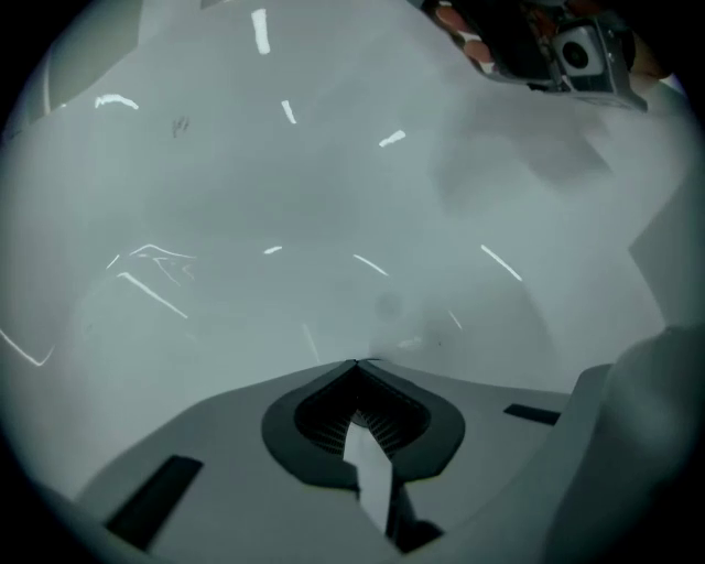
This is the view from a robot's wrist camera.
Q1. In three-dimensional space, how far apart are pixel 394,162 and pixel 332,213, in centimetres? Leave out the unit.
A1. 9.4

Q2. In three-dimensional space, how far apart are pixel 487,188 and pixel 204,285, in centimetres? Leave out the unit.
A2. 41.7

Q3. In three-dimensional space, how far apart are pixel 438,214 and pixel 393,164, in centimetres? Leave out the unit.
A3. 7.6

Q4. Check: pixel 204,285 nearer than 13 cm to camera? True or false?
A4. False

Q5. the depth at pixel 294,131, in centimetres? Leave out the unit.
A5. 16.8

